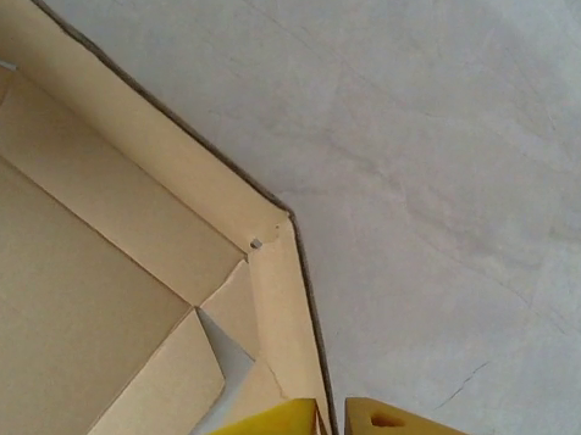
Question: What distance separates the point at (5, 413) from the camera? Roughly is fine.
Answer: I'd estimate 28cm.

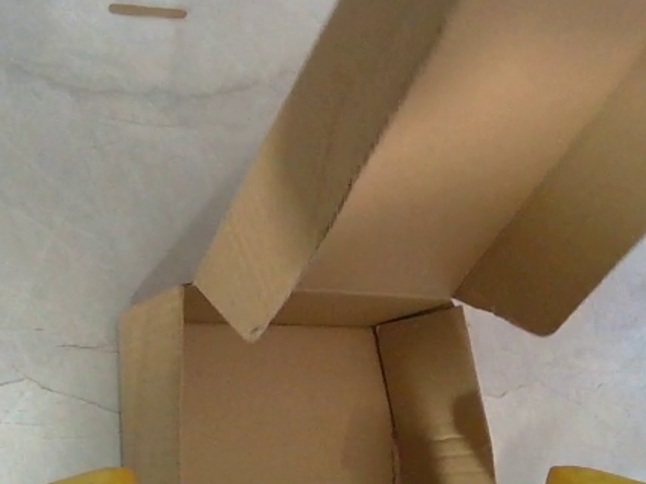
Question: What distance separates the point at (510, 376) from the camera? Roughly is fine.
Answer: I'd estimate 39cm.

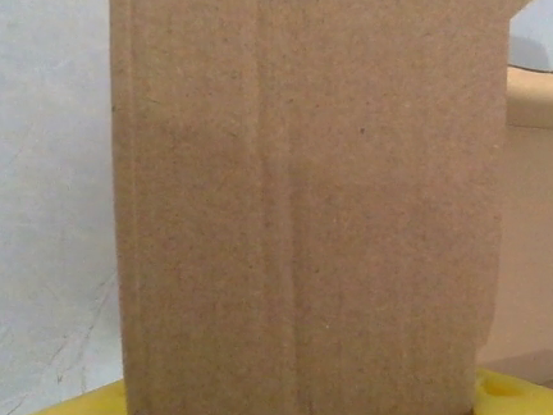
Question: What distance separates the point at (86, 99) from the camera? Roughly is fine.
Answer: I'd estimate 20cm.

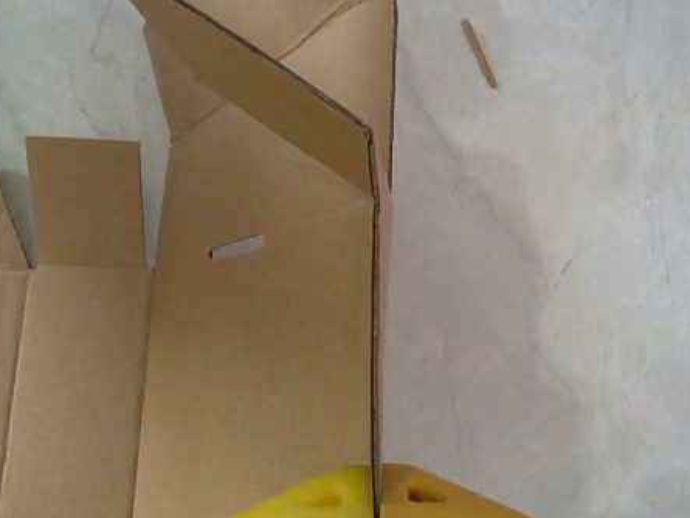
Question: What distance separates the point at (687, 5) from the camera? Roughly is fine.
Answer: I'd estimate 35cm.

